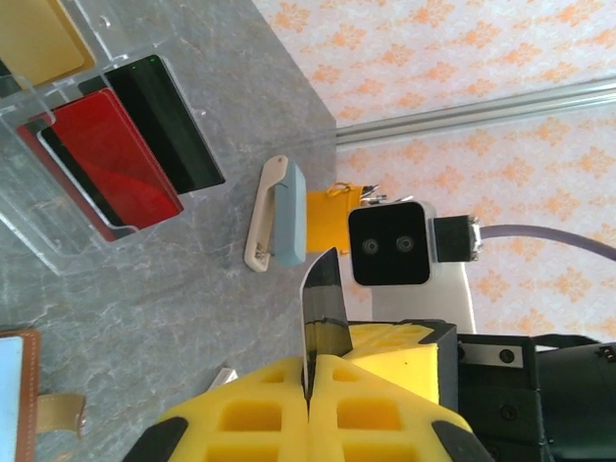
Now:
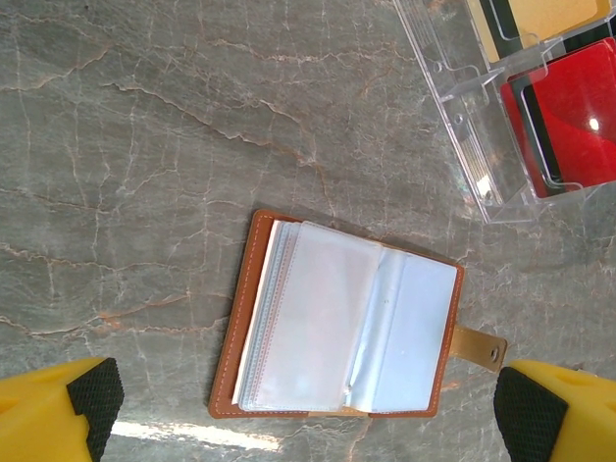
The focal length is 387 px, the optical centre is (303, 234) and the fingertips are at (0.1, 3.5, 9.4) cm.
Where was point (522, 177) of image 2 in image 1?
[82, 224]
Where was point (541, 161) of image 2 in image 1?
[93, 207]
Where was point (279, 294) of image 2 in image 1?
out of view
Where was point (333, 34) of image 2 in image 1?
out of view
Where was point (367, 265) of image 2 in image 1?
out of view
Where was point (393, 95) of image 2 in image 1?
out of view
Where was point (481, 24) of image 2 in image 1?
out of view
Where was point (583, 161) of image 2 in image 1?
[132, 204]
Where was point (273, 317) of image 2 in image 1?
out of view
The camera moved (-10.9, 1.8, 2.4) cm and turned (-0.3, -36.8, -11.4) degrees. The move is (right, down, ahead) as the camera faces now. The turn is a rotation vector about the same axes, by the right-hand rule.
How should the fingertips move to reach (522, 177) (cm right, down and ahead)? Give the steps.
In image 1: (82, 224)
Lens distortion: small
With the camera's turn undone = (82, 224) rotated by (0.3, 36.8, 11.4) degrees = (355, 209)
Shift in x = 355 - 522 = -167 px
Pixels from centre = 355 - 303 = 52 px
Depth = (focal length * move right - pixels from centre * move ahead) / shift = (387 * (-10.9) - 52 * 2.4) / (-167) = (-4218.3 - 124.8) / (-167) = -4343.1 / (-167) = 26.0 cm
Right of the camera ≈ 14.9 cm
Down from the camera ≈ -3.9 cm
Offset = (right, down, depth) - fingertips = (14.9, -3.9, 26.0) - (0.1, 3.5, 9.4) = (14.8, -7.4, 16.6) cm
Would the fingertips close on that exact spot? no
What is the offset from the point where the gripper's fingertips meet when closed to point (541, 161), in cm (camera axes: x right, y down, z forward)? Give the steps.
In image 1: (93, 207)
Lens distortion: small
With the camera's turn undone = (93, 207) rotated by (0.3, 36.8, 11.4) degrees = (367, 195)
Shift in x = 367 - 541 = -174 px
Pixels from centre = 367 - 303 = 64 px
Depth = (focal length * move right - pixels from centre * move ahead) / shift = (387 * (-10.9) - 64 * 2.4) / (-174) = (-4218.3 - 153.6) / (-174) = -4371.9 / (-174) = 25.1 cm
Right of the camera ≈ 15.7 cm
Down from the camera ≈ -4.8 cm
Offset = (right, down, depth) - fingertips = (15.7, -4.8, 25.1) - (0.1, 3.5, 9.4) = (15.6, -8.3, 15.7) cm
Would the fingertips close on that exact spot? no
